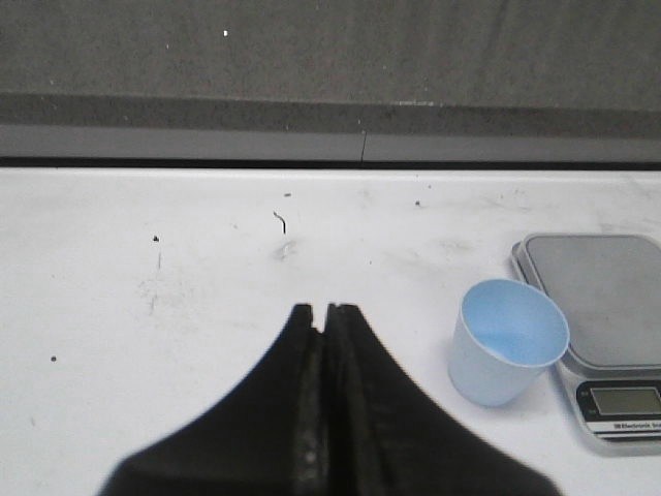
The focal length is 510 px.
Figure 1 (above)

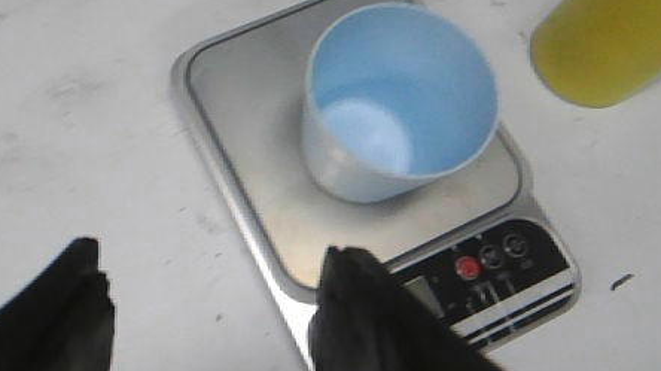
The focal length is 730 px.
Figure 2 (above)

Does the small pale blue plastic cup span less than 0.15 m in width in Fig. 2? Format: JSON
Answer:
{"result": true}
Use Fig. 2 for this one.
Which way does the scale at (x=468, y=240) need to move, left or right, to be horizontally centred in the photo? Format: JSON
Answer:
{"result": "left"}
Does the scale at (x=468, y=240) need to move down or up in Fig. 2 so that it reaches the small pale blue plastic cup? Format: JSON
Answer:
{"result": "up"}
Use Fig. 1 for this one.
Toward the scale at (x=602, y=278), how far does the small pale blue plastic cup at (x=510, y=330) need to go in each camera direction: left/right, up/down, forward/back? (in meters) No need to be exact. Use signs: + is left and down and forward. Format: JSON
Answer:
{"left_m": -0.10, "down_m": -0.04, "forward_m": 0.04}
